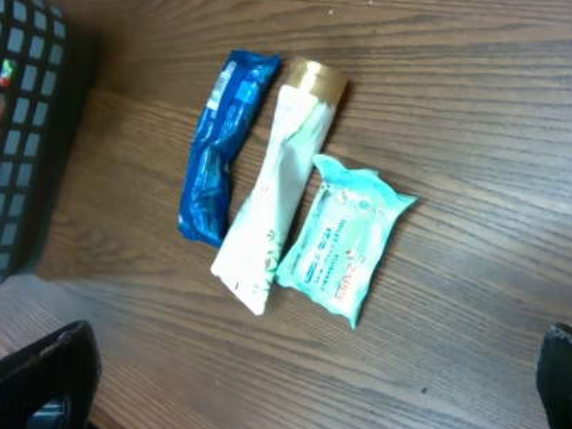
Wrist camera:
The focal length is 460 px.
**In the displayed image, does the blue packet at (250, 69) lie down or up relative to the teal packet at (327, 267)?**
Up.

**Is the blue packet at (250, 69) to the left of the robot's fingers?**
Yes.

